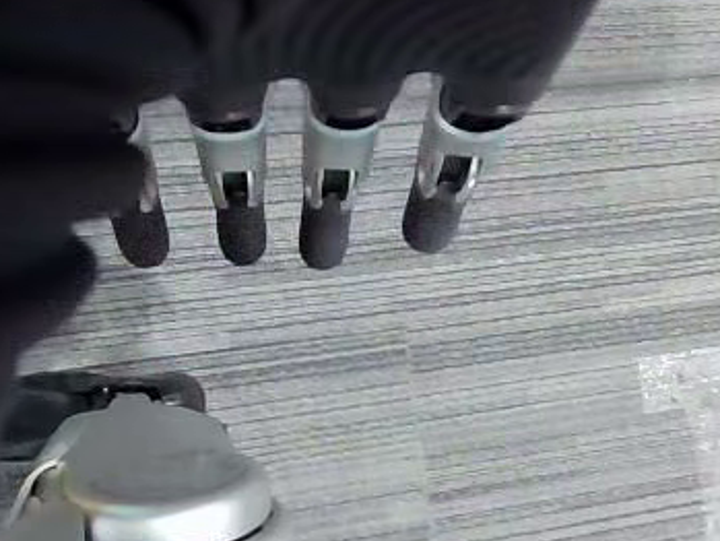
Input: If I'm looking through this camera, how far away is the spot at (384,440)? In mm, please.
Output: roughly 595 millimetres
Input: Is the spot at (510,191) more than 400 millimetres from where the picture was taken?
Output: yes
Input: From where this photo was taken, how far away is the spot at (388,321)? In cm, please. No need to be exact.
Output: roughly 61 centimetres
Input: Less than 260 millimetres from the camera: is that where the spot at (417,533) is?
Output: no
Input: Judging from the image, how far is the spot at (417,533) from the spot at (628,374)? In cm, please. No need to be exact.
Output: roughly 25 centimetres
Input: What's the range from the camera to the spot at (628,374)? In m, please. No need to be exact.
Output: roughly 0.67 metres
